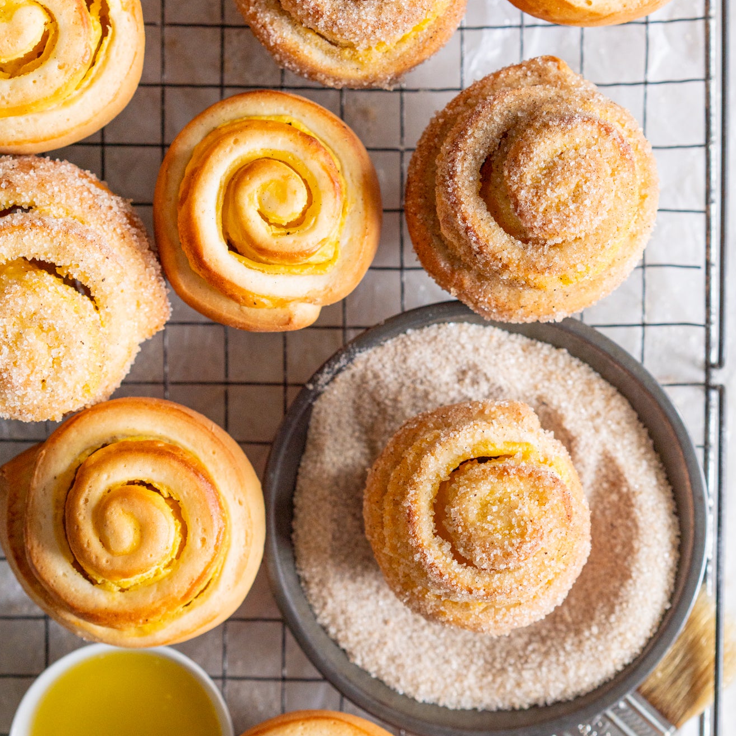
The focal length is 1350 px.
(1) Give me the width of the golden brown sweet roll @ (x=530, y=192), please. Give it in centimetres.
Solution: 8.0
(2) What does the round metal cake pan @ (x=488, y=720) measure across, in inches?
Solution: 6.0
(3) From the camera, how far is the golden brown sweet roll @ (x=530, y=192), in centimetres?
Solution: 41.0
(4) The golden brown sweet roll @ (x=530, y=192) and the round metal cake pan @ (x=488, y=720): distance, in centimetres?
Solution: 18.5
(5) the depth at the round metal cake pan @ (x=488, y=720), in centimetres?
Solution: 47.4
